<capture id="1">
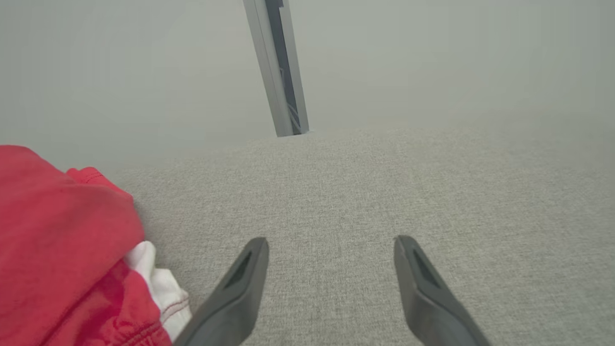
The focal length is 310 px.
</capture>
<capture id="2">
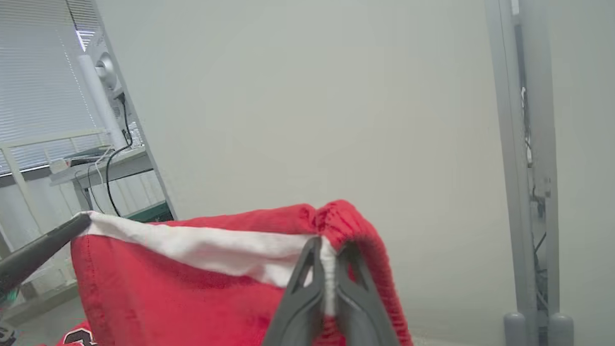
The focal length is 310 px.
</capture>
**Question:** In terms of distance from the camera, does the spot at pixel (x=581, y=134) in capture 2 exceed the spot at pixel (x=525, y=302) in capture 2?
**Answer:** No.

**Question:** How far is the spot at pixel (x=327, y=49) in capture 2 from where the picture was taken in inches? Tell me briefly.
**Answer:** Looks like 25.7 inches.

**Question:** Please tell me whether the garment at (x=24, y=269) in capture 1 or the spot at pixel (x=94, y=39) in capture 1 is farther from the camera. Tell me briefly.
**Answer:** Probably the spot at pixel (x=94, y=39) in capture 1.

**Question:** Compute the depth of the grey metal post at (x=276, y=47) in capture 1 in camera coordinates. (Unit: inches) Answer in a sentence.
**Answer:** I'd say 24.0 inches.

